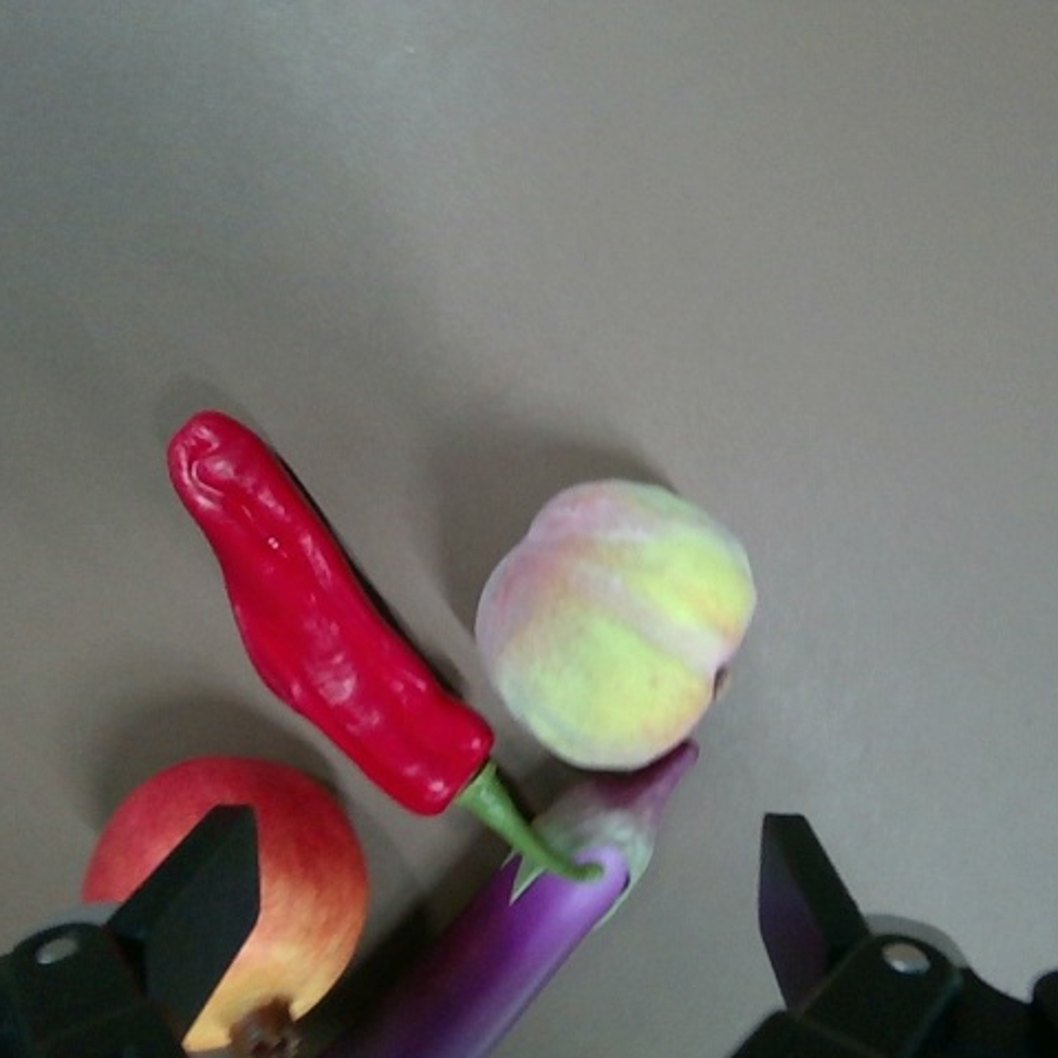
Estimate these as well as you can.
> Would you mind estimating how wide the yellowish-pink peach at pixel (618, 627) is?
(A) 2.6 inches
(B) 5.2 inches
A
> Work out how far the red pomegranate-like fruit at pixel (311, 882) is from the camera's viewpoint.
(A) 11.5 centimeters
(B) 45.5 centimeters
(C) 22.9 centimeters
C
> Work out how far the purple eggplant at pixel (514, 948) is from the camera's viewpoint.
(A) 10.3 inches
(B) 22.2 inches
A
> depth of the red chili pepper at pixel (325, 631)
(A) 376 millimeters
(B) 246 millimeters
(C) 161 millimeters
B
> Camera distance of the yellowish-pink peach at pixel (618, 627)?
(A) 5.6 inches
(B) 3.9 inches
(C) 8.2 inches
C
